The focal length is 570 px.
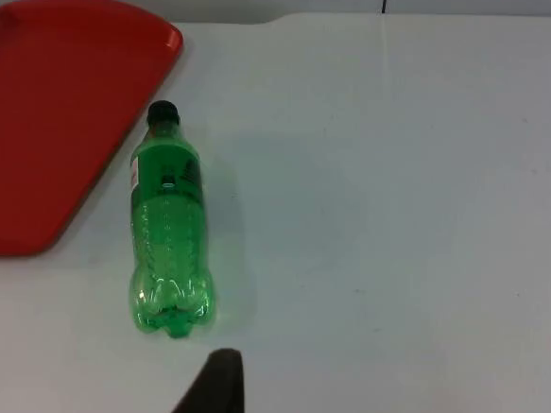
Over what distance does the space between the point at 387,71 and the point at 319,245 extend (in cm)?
26.2

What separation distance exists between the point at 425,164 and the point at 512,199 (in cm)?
8.3

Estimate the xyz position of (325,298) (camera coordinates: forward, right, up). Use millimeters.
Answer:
(454, 40, -73)

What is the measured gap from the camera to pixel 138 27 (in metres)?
0.69

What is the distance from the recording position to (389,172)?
54.8cm

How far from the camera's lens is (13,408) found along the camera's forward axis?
39.7cm

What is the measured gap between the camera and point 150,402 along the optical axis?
1.308 ft

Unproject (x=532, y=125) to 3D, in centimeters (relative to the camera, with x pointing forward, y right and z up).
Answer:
(59.1, 25.8, 8.1)

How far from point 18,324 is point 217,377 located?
15.65 inches

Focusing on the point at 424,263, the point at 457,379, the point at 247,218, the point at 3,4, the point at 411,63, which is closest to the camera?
the point at 457,379

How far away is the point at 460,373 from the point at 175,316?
209mm

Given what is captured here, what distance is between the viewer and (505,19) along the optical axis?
28.49 inches

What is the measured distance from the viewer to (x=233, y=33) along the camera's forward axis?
0.71 meters

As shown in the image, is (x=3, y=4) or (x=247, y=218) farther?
(x=3, y=4)

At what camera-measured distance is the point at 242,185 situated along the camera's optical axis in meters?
0.54

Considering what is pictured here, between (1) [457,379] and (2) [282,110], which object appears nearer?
(1) [457,379]

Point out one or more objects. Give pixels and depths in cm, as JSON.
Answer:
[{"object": "tray", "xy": [43, 109], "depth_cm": 61.3}]

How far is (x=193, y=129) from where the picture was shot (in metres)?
0.59
